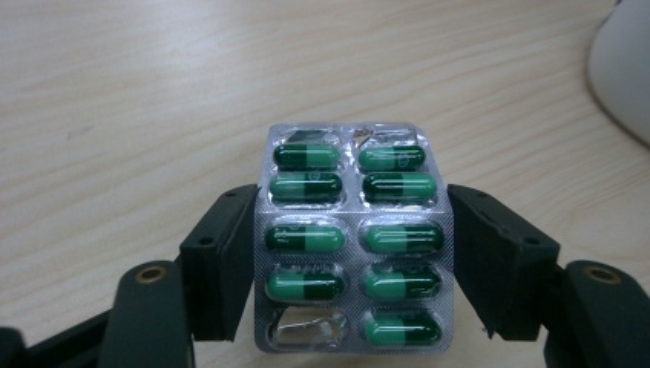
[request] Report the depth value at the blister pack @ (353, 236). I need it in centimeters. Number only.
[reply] 8.5
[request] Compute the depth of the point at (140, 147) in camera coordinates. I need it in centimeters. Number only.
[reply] 15.4
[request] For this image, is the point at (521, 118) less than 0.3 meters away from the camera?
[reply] yes
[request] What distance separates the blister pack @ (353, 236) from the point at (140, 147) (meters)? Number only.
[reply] 0.120
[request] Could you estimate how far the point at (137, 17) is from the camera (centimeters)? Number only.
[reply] 19.7
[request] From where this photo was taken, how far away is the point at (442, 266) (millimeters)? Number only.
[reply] 86
